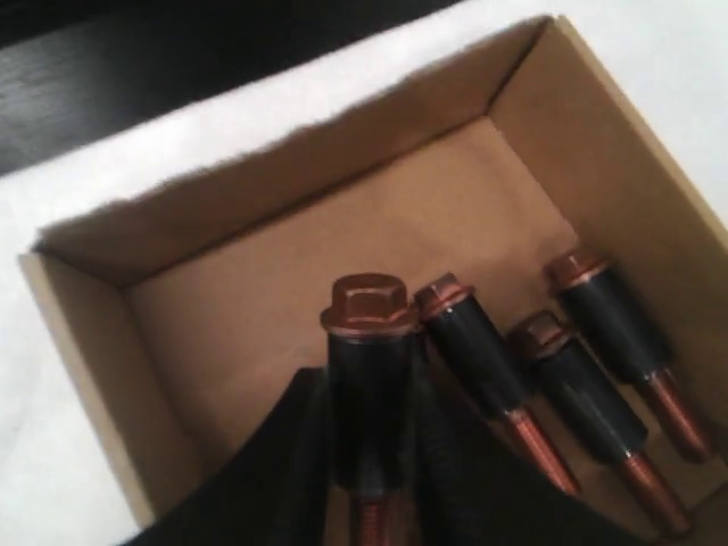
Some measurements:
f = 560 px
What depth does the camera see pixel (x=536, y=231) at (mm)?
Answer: Close to 195 millimeters.
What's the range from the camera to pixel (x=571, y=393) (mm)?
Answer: Its depth is about 167 millimeters.
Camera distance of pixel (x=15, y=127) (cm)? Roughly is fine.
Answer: Pixel (x=15, y=127) sits about 19 centimeters away.
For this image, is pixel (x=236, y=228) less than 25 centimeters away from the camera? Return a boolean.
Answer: True
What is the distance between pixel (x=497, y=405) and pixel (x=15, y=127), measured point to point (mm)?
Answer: I get 179 millimeters.
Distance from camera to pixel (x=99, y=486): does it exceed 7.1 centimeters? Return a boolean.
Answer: True
